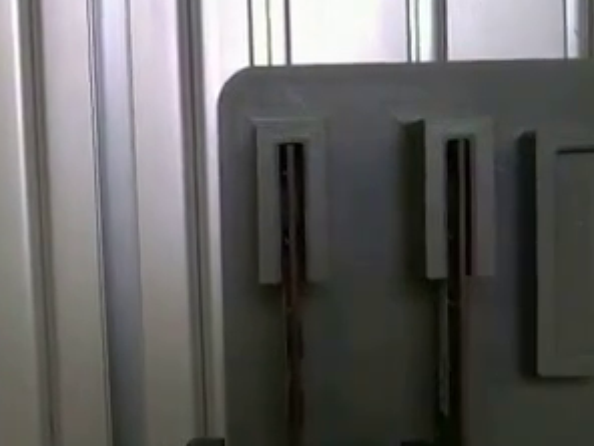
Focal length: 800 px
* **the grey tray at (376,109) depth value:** 0.192 m.
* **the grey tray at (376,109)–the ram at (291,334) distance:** 0.058 m.
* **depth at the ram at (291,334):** 0.192 m.
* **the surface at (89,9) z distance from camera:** 0.194 m.
